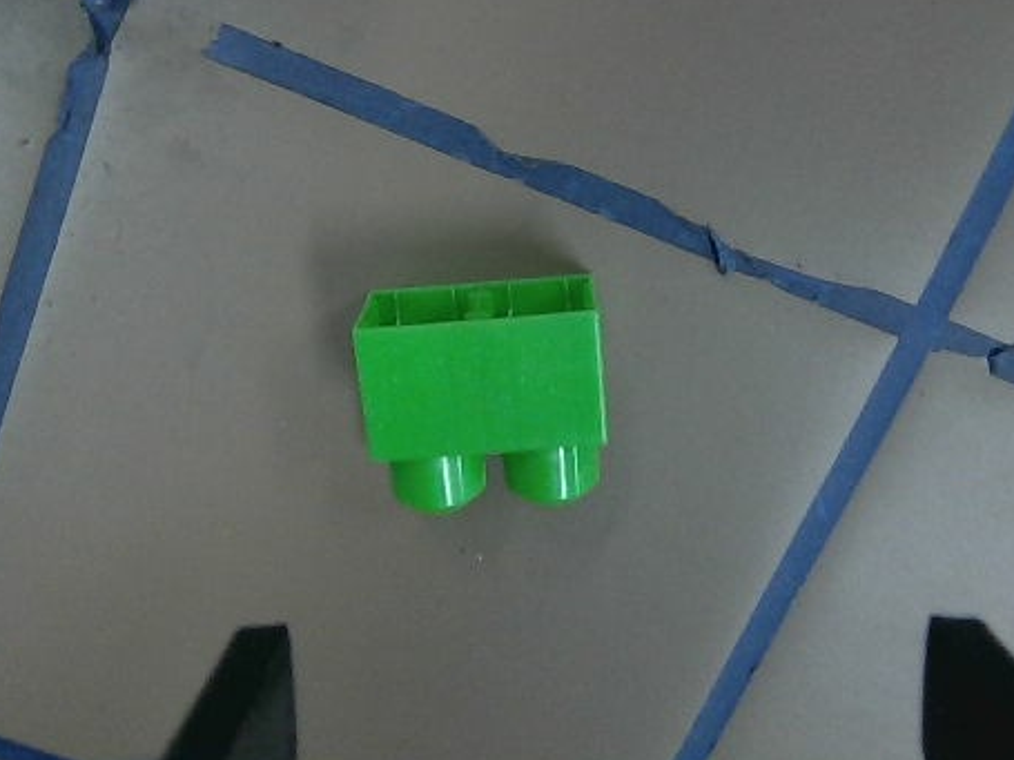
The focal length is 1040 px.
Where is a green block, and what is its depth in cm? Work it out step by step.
Pixel: (473, 371)
Edge pixels: (365, 404), (602, 386)
Size in the image = √((602 − 365)² + (404 − 386)²) = 238 px
Actual size ≈ 6.1 cm
Distance = focal length × actual size ÷ size in the image = 1040 × 6.1 ÷ 238 = 26.7 cm
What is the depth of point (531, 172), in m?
0.282
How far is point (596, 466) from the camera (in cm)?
28.2
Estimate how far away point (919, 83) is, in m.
0.275
